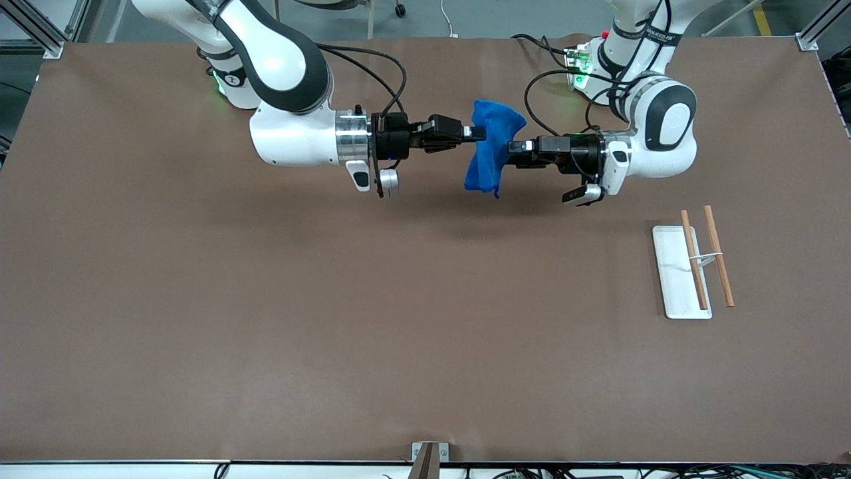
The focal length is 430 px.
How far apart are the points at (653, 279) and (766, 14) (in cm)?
239.1
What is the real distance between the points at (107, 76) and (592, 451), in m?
1.724
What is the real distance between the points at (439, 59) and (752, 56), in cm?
97.0
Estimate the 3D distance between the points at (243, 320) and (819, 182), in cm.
157.6
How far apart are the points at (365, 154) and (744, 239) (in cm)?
104.2
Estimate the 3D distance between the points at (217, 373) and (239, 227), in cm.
38.1
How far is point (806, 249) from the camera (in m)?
1.116
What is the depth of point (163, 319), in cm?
108.9
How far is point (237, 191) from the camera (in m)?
1.215
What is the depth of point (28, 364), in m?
1.046
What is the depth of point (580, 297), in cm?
108.7
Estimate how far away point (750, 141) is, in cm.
124.1
